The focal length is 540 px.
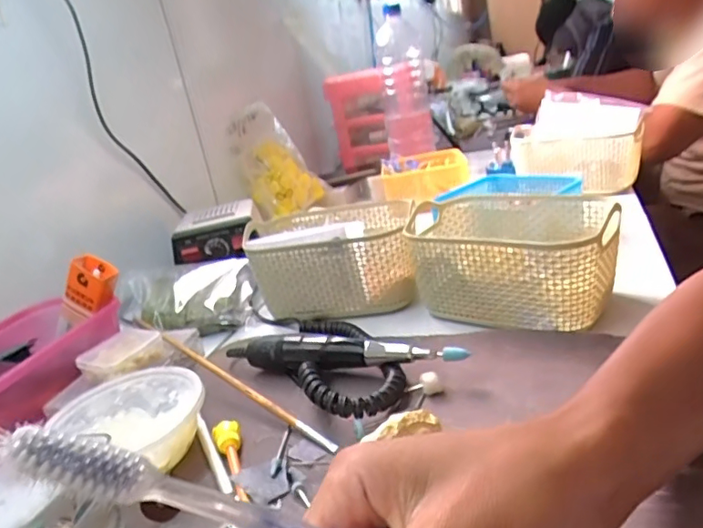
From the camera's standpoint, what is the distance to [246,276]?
0.578m

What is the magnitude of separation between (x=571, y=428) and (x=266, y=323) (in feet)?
1.263

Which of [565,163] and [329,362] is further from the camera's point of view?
[565,163]

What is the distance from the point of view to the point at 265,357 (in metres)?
0.431

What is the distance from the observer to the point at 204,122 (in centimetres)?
83.5

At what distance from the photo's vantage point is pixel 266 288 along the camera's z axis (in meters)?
0.519

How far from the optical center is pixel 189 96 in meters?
0.819

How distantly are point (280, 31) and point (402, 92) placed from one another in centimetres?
27.9

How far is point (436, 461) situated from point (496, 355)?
0.229m

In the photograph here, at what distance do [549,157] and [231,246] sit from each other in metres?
0.477

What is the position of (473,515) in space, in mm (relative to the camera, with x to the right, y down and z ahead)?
(37, 77, 163)

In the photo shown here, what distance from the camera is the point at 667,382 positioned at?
0.770 ft

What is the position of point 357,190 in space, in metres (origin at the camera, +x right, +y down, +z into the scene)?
(0.012, -0.143, 1.045)

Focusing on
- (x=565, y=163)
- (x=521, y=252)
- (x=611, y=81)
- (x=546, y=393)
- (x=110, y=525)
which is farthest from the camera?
(x=611, y=81)

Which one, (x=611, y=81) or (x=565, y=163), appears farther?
(x=611, y=81)

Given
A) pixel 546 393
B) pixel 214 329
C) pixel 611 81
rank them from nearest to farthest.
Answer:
1. pixel 546 393
2. pixel 214 329
3. pixel 611 81

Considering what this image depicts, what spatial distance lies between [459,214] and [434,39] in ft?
7.697

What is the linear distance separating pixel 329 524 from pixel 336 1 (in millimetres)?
1445

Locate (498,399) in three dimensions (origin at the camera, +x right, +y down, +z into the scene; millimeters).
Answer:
(99, 91, 360)

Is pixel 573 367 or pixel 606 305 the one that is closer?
pixel 573 367

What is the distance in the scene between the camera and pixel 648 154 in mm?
952

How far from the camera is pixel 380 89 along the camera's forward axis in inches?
41.08

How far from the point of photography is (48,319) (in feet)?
1.779
